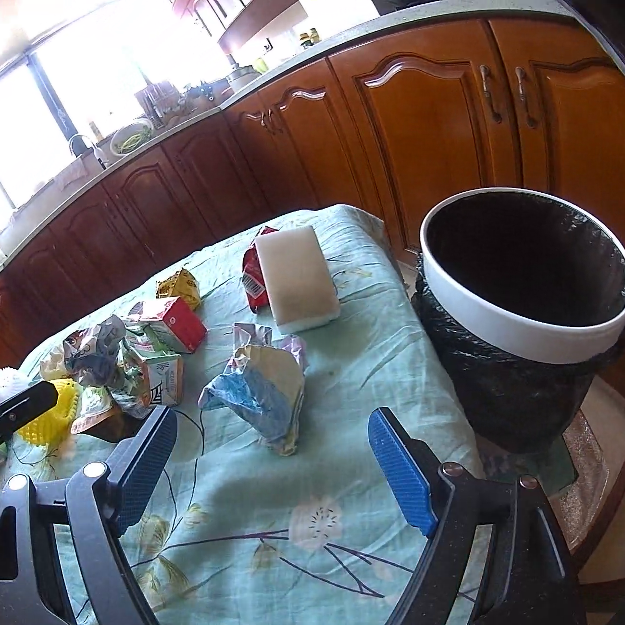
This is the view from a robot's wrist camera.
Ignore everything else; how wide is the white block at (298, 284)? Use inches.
1.9 in
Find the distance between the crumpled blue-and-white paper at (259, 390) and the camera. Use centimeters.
15.5 cm
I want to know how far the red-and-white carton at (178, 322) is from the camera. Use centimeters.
26.2 cm
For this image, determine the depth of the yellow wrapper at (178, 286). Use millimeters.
304 mm
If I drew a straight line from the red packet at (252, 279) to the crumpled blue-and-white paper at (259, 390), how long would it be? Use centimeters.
14.9 cm
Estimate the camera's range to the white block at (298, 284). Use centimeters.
21.3 cm
